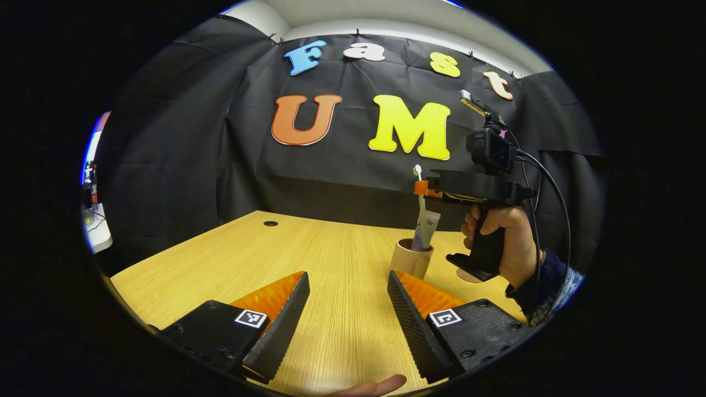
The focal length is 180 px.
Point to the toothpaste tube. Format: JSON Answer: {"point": [428, 230]}
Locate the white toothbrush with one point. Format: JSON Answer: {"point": [422, 207]}
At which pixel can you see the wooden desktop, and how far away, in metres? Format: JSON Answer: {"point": [309, 259], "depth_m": 0.353}
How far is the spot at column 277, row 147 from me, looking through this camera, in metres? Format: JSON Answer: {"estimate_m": 0.630}
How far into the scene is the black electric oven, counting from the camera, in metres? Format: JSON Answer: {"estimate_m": null}
